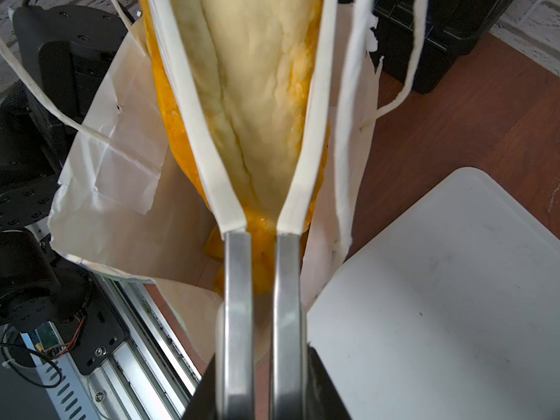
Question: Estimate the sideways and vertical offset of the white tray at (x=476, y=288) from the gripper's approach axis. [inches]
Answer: The sideways and vertical offset from the gripper's axis to the white tray at (x=476, y=288) is 10.7 in to the right and 5.9 in down.

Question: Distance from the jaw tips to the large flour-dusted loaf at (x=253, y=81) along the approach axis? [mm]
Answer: That'd be 28 mm.

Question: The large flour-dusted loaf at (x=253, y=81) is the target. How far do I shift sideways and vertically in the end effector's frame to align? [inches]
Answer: Move 0.2 in to the left and 3.3 in up.

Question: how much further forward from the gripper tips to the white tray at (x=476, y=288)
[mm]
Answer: 210 mm forward.

